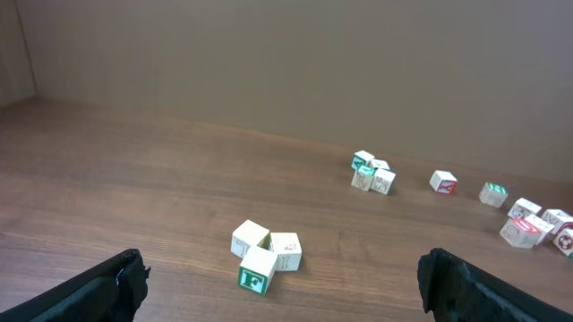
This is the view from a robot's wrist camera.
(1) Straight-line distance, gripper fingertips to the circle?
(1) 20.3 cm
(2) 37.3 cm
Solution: 1
